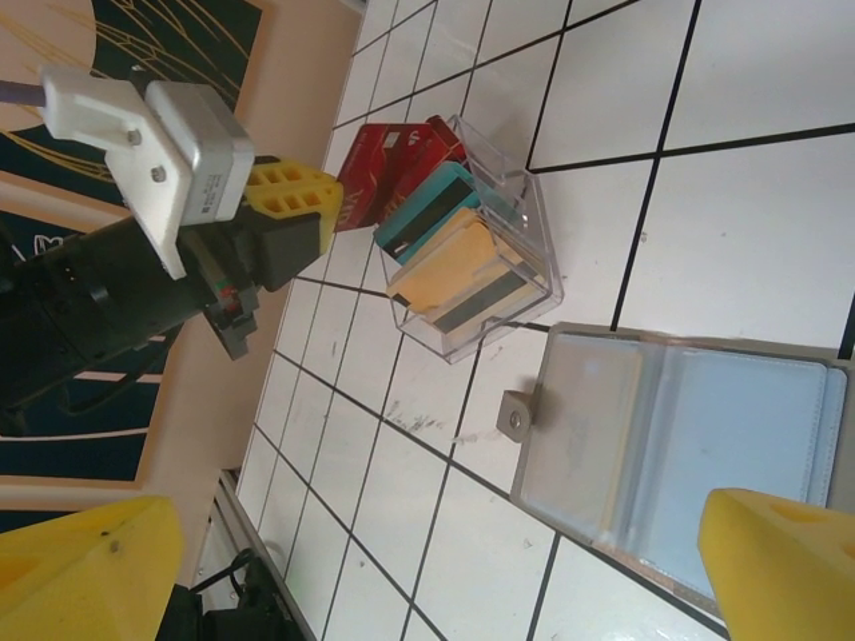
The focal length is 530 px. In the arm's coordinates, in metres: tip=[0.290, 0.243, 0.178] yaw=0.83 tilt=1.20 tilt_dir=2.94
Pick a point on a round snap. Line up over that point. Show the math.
Round snap: pixel (515, 418)
Going straight down, the gripper lands at: (820, 546)
Error right in the picture ≈ -0.116 m
Error up in the picture ≈ 0.070 m
Picture right, in the arm's axes = (cos(yaw), sin(yaw)) = (cos(0.83), sin(0.83)) = (0.675, 0.738)
Picture up, in the arm's axes = (-sin(yaw), cos(yaw)) = (-0.738, 0.675)
Move = error right × picture right + error up × picture up = -0.116 × (0.675, 0.738) + 0.070 × (-0.738, 0.675) = (-0.130, -0.038) m
Target = tip + move = (0.290, 0.243) + (-0.130, -0.038) = (0.160, 0.205) m
Length of the move = √((-0.130)² + (-0.038)²) = 0.135 m
Lined up already (within 0.02 m)? 0.135 ≥ 0.02, so no
